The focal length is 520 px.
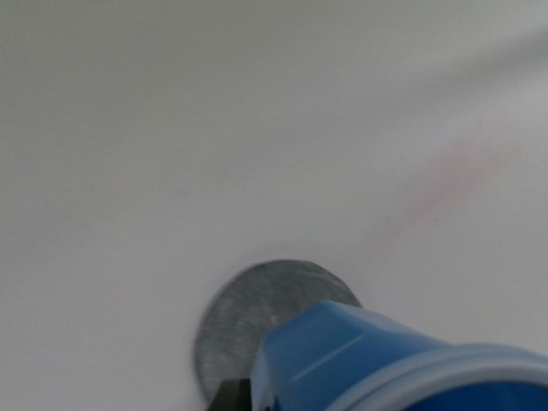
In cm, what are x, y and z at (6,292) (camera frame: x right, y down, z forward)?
(-12.0, 3.9, 24.1)

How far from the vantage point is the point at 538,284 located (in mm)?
289

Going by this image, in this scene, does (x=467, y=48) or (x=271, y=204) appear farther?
(x=467, y=48)

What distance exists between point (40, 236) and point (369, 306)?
0.531 feet

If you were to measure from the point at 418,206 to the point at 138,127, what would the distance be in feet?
0.51

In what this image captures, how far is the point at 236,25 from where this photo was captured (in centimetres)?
27.7

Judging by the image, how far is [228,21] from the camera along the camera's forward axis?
0.28m

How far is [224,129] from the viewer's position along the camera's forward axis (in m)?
0.27

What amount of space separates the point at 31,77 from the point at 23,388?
5.69 inches

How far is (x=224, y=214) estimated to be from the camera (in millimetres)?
261

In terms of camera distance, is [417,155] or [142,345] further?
[417,155]

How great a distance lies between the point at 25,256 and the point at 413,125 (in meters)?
0.21

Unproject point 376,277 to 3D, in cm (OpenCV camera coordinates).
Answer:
(5.4, 3.8, 27.0)

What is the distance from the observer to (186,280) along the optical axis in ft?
0.83

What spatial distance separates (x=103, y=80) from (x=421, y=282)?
19.5 centimetres

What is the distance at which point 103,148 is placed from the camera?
25.6cm

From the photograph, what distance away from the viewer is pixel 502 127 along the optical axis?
0.30 metres

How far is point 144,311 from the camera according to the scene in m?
0.25

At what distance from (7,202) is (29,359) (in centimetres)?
7.1

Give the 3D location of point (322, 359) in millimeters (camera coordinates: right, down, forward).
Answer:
(20, 63, 211)

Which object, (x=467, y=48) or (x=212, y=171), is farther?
(x=467, y=48)
